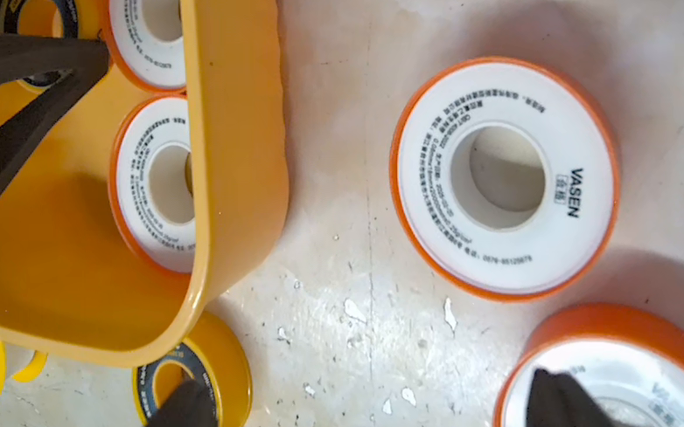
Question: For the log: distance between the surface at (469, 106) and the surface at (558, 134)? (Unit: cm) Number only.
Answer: 2.9

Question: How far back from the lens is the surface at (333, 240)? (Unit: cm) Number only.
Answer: 25.0

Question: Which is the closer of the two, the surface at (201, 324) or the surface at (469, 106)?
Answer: surface at (469, 106)

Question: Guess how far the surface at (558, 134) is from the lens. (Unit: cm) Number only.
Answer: 17.2

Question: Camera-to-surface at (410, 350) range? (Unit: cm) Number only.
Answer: 24.3

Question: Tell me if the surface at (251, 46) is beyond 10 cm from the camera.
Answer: yes

